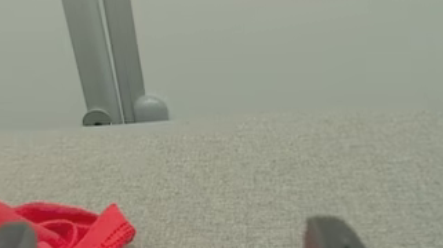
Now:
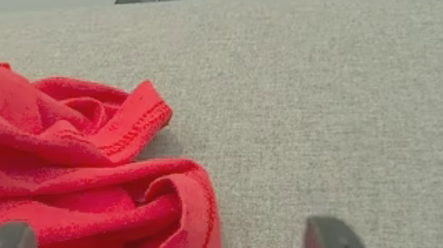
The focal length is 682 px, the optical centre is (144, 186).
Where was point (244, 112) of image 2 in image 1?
[198, 227]
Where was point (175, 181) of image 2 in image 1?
out of view
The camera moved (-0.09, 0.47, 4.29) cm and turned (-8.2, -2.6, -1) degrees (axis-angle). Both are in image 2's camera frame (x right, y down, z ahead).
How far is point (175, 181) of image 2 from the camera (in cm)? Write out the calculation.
Match in image 1: out of view, so can't triangulate
Depth by eye: about 20.7 cm
